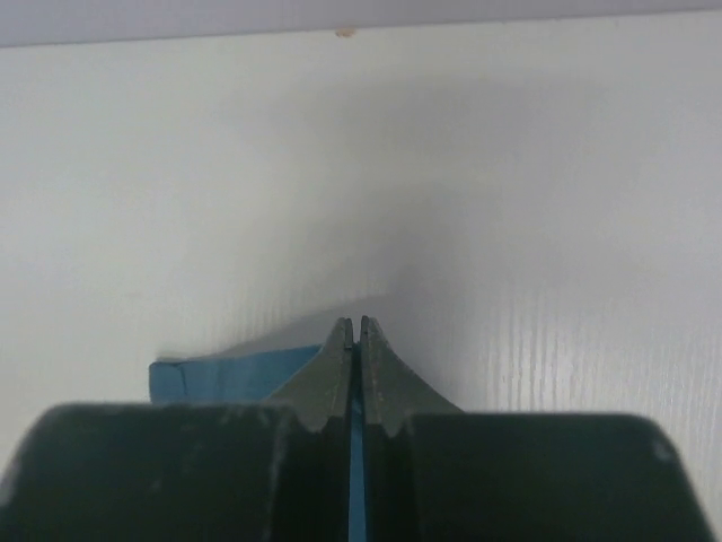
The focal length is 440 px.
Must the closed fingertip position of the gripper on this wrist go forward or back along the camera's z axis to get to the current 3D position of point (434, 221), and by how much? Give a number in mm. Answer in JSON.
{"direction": "forward", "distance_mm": 80}

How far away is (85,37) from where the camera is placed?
0.868 ft

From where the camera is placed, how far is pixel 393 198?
0.768 feet

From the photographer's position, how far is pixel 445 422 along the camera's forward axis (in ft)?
0.10

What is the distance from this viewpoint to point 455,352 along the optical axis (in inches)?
8.85

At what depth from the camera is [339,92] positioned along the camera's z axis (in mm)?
241

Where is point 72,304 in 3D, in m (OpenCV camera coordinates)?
(-0.180, 0.019, 0.266)

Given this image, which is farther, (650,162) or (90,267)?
(90,267)

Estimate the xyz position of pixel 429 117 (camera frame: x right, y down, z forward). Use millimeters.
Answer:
(35, -83, 233)

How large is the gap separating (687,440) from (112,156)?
34.6cm

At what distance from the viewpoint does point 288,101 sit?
246 mm

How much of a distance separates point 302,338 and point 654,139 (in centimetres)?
20.4

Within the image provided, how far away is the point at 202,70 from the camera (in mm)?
256

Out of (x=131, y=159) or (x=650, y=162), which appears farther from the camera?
(x=131, y=159)

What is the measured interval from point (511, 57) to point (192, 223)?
198 mm

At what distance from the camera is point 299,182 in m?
0.24

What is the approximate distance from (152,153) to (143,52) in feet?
0.21

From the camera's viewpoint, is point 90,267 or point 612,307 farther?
point 90,267

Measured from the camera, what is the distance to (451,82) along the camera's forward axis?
0.23m

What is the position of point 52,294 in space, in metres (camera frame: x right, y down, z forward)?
(-0.195, 0.013, 0.269)

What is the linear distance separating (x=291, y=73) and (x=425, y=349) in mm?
170

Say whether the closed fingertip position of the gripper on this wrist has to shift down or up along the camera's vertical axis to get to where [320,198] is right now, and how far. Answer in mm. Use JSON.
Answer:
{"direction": "up", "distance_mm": 59}

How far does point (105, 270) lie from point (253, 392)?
0.411 ft

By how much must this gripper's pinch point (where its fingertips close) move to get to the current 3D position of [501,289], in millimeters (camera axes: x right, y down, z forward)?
(71, -9, 74)

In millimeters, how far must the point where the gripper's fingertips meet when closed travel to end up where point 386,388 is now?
64
